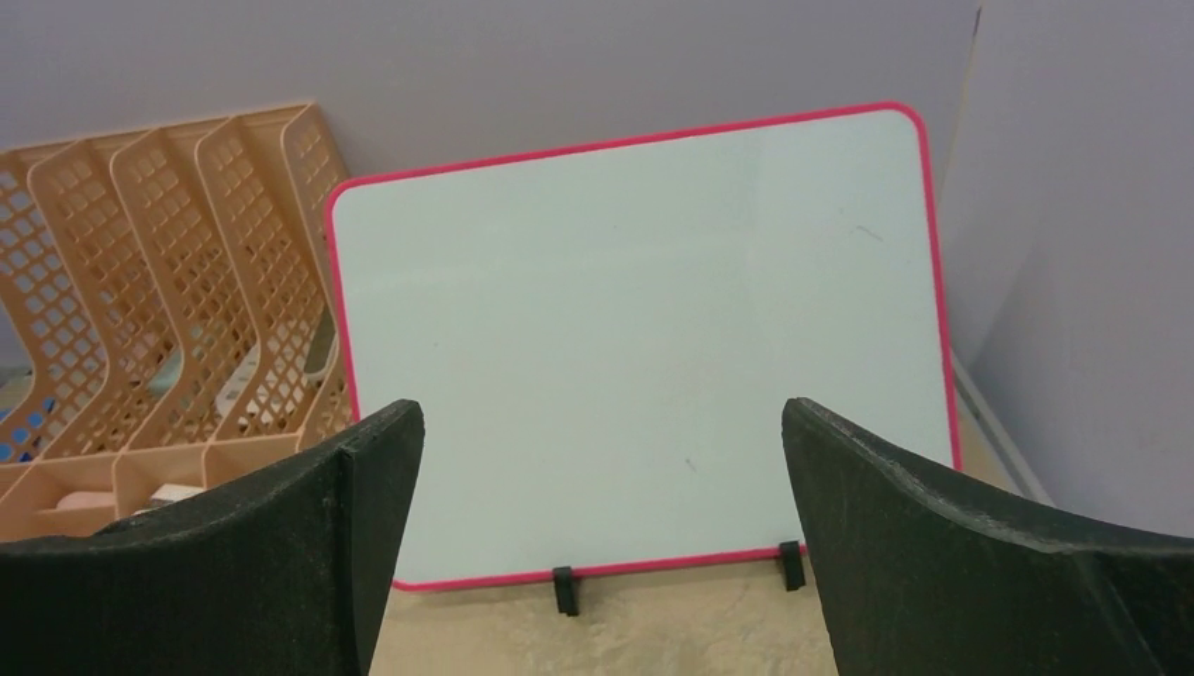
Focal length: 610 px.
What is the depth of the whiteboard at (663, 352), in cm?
41.9
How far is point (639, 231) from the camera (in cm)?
41.2
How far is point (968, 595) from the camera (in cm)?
7.4
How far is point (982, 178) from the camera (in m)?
0.546
